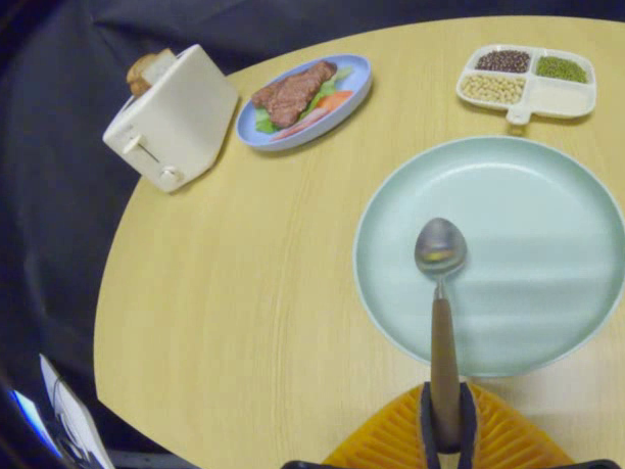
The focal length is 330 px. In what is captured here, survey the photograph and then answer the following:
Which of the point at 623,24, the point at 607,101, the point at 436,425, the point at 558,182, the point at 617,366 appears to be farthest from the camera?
the point at 623,24

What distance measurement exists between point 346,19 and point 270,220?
0.566 metres

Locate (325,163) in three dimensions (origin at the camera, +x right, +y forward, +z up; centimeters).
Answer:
(1.0, 36.0, 8.8)

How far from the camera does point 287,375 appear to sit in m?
0.260

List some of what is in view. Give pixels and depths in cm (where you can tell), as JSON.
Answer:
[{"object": "spoon", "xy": [441, 298]}, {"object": "pale green plate", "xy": [550, 206], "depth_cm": 20.6}, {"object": "white toaster", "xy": [171, 120]}]

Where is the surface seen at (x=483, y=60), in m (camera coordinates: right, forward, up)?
(0.193, 0.333, 0.269)

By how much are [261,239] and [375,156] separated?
0.153 m

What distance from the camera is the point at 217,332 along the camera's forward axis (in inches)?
12.75

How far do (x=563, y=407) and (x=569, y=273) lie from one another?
113 millimetres

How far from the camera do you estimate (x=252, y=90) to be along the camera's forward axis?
1.845 ft

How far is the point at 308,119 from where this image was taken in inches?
15.34

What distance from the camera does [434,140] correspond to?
1.008 ft

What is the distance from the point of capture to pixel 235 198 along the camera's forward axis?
40.7cm

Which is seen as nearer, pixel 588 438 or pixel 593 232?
pixel 588 438

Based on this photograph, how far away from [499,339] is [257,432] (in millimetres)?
236

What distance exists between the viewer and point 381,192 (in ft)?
0.864

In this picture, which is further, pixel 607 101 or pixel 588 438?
pixel 607 101

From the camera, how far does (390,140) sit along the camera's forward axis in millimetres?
334
